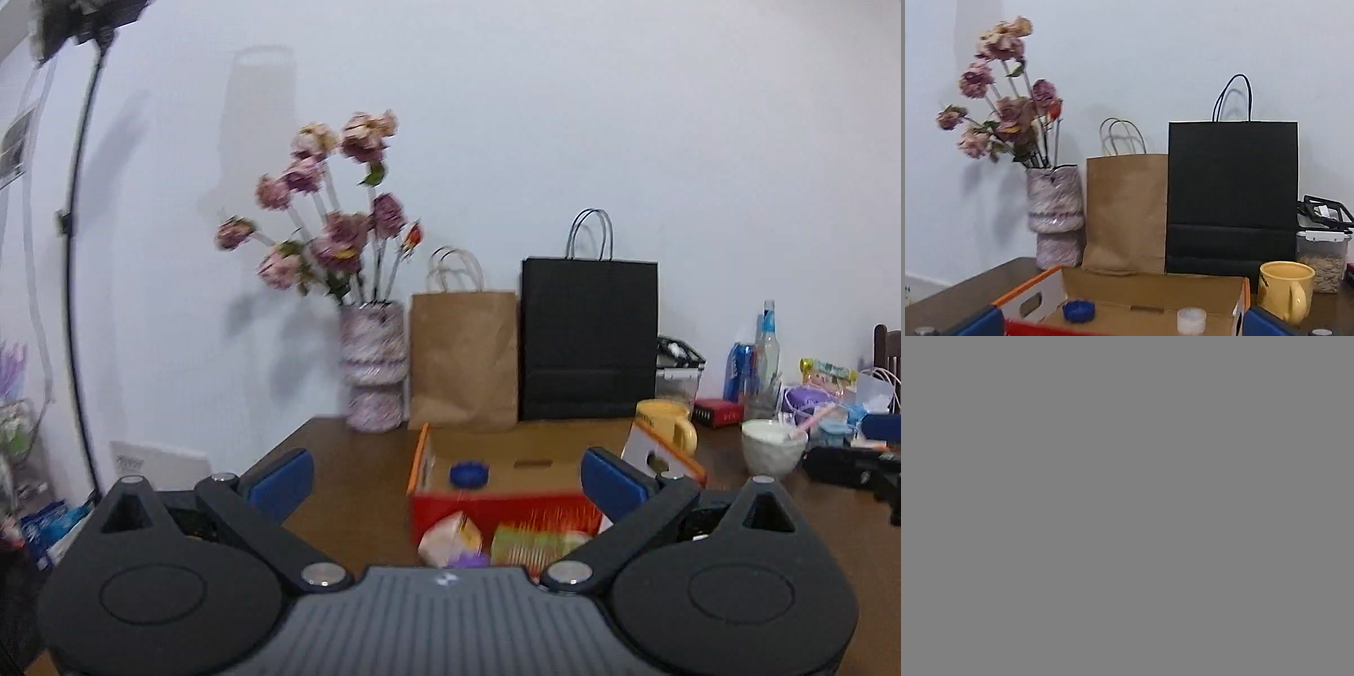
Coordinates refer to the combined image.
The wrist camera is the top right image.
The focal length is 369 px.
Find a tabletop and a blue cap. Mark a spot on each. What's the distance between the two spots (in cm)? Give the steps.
Tabletop: at (1333, 315), depth ~ 53.6 cm
Blue cap: at (1078, 310), depth ~ 57.3 cm
Difference across the image ~ 42.6 cm
Depth difference = 57.3 - 53.6 = 3.7 cm
Straight-line distance = sqrt(difference across the image**2 + depth difference**2) = sqrt(42.6**2 + 3.7**2) = 42.8 cm
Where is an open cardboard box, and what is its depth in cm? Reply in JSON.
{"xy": [1154, 310], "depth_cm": 60.6}
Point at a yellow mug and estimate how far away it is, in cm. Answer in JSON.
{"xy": [1287, 291], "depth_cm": 52.2}
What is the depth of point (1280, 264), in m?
0.60
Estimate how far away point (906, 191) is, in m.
1.17
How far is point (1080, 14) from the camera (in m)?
0.82
